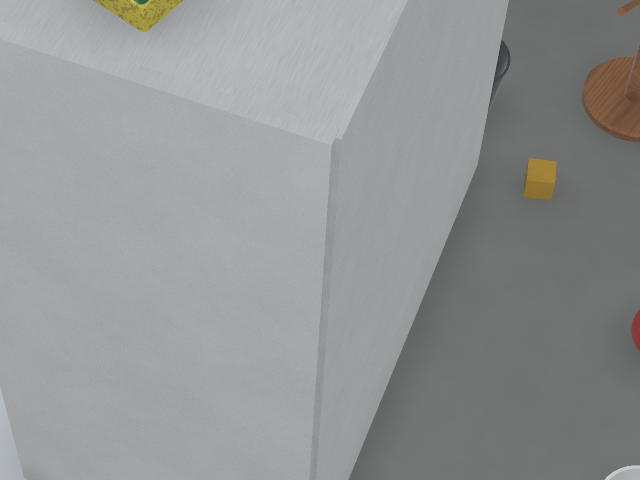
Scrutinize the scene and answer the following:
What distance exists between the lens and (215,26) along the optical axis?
96.1 cm

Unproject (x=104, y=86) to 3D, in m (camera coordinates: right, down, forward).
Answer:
(-0.128, -0.091, 0.948)

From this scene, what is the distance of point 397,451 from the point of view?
1.505m

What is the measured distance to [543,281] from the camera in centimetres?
162.1

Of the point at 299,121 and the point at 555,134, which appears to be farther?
the point at 555,134

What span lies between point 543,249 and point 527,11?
13.05 inches

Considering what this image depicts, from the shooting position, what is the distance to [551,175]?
1662mm

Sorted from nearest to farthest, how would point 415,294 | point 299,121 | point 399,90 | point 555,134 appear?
1. point 299,121
2. point 399,90
3. point 415,294
4. point 555,134

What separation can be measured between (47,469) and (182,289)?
1.345ft

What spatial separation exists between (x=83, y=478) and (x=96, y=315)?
299 millimetres

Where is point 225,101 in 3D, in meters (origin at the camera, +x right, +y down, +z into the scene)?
(-0.055, -0.080, 0.928)

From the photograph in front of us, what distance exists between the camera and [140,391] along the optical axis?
1248 mm

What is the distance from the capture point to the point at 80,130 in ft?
3.260

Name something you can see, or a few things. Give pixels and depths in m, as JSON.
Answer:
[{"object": "cube", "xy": [539, 179], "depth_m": 1.659}]

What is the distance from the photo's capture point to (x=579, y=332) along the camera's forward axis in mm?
1588

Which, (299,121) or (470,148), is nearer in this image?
(299,121)

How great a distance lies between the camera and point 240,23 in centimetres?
96.3

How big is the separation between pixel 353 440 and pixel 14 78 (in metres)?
0.573
